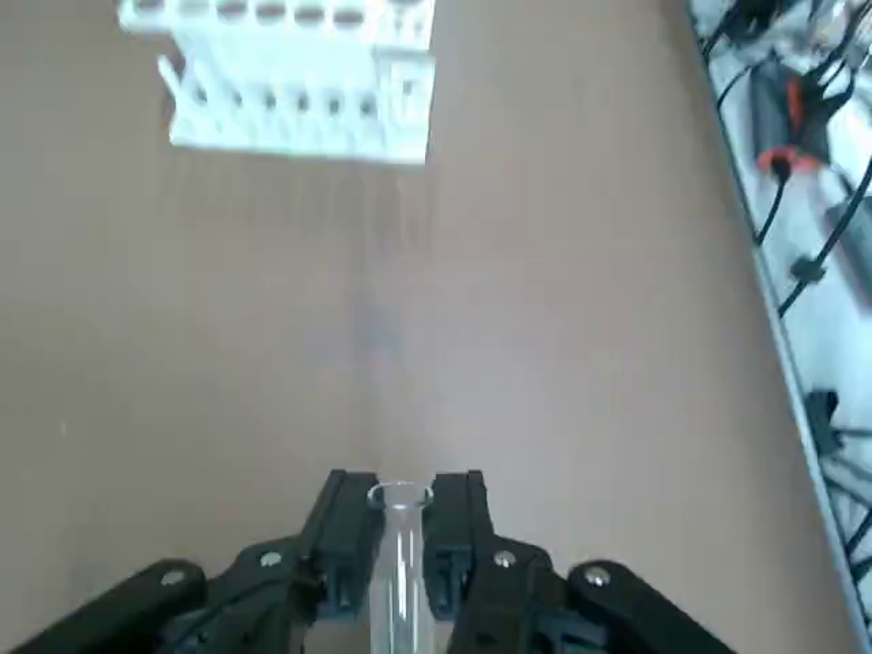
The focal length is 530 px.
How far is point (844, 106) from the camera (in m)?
0.446
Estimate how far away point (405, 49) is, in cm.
37.0
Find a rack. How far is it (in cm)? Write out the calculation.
Pixel: (294, 75)
Edge pixels: (165, 82), (433, 82)
Size in the image = 433 - 165 = 268 px
Physical size: about 23.3 cm
Depth = focal length * physical size / size in the image = 530 * 23.3 / 268 = 46.1 cm
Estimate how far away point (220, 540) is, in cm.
35.3
